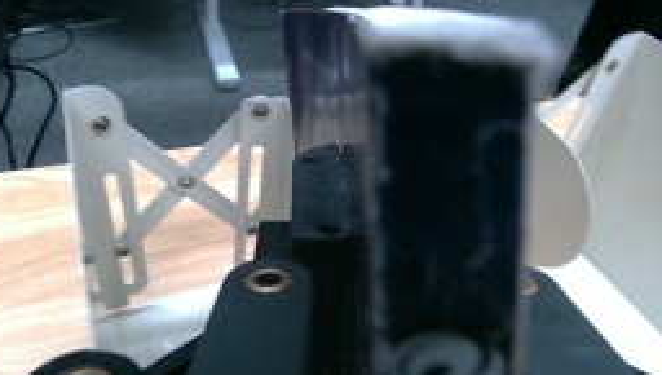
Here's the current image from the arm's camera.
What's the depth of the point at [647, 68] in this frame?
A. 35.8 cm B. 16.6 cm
A
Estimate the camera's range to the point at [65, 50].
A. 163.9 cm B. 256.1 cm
A
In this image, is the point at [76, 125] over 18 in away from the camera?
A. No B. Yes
A
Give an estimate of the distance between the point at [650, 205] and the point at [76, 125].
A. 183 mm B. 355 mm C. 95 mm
B
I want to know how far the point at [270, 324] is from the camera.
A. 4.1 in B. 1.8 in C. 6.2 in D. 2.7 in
D
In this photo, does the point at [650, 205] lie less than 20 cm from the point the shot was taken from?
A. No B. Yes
A
